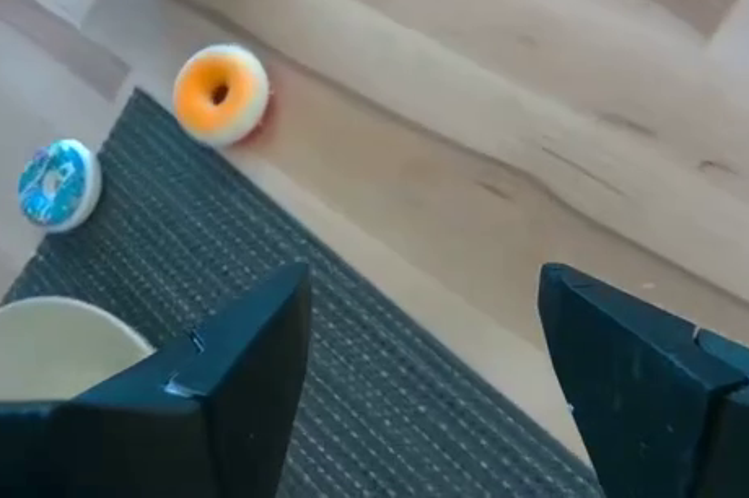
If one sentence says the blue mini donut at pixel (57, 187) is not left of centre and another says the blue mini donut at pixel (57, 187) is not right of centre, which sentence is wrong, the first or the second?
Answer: the first
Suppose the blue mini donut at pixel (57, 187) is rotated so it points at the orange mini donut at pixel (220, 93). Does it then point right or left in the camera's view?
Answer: right
